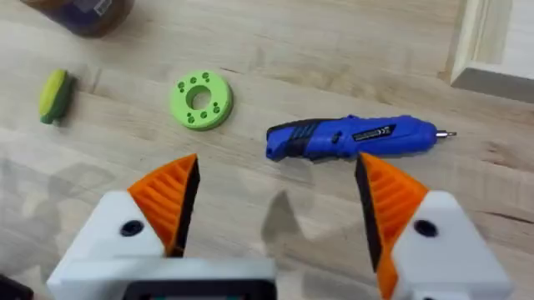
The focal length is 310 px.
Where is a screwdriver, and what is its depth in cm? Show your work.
Position in the image: (350, 137)
Edge pixels: (267, 141), (445, 131)
Size in the image = sqrt((445 - 267)**2 + (141 - 131)**2) = 178 px
Physical size ~ 21.6 cm
Distance = focal length * physical size / size in the image = 310 * 21.6 / 178 = 37.6 cm
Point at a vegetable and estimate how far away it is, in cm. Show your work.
Position in the image: (54, 95)
Edge pixels: (48, 123), (64, 70)
Size in the image = sqrt((64 - 48)**2 + (123 - 70)**2) = 55 px
Physical size ~ 8.8 cm
Distance = focal length * physical size / size in the image = 310 * 8.8 / 55 = 49.6 cm
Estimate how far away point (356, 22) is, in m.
0.444
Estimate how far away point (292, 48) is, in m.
0.451
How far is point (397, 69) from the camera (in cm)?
41.6
